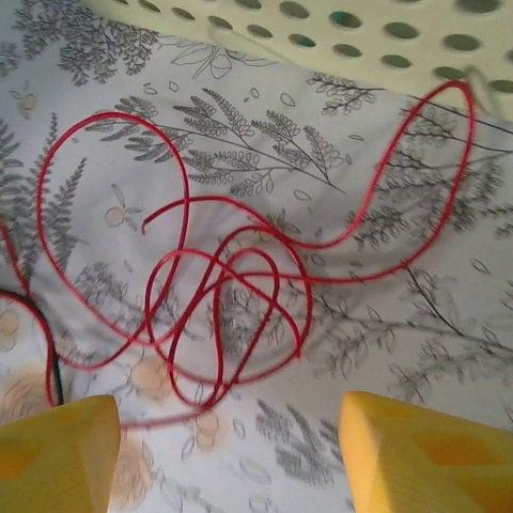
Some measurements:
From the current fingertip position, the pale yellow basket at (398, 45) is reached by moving 47 mm right, 76 mm up and 57 mm forward.
